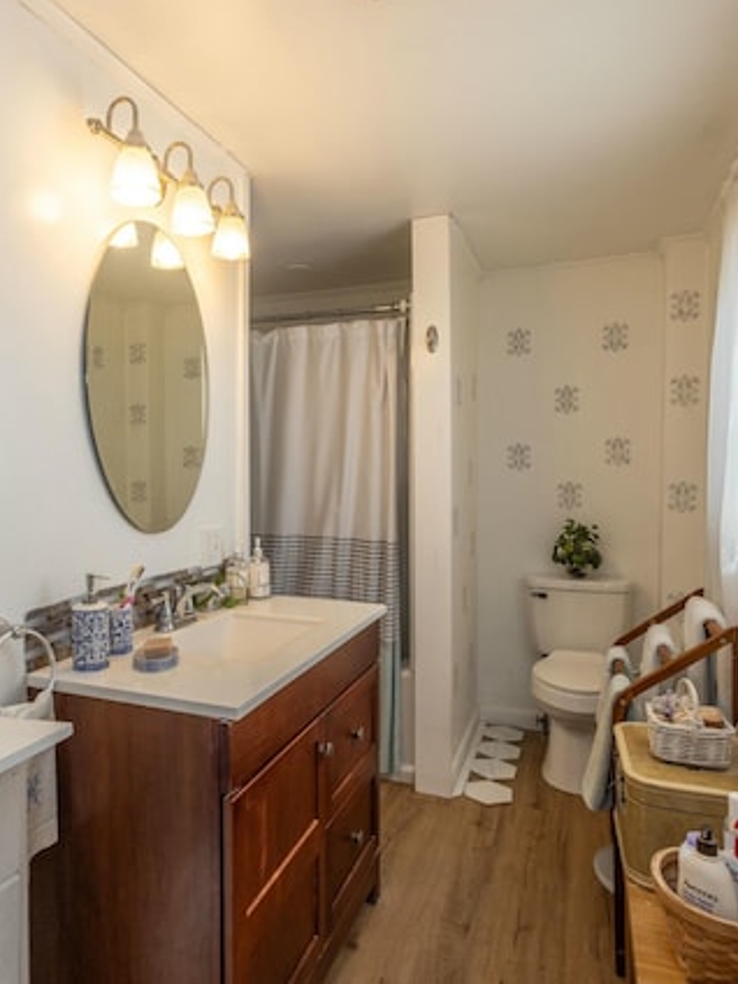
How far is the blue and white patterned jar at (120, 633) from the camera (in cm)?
149.0
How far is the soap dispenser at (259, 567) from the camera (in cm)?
214.1
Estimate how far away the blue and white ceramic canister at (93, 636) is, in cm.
138.6
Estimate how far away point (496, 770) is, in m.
2.910
